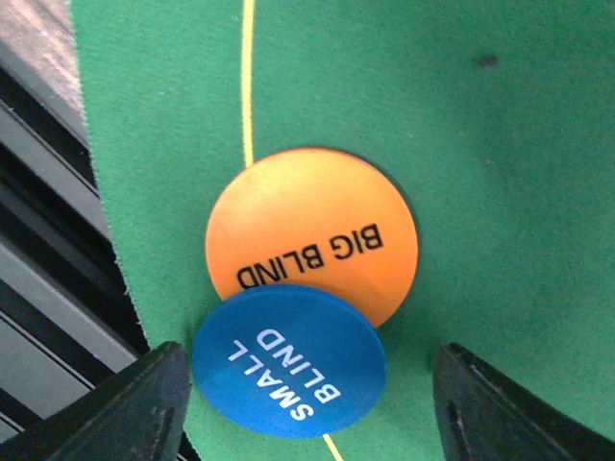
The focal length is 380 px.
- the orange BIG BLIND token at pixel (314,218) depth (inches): 3
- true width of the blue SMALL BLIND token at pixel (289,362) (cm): 5
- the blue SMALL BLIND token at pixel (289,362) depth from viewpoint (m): 0.09
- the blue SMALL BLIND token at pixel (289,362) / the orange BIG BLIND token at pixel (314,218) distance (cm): 4
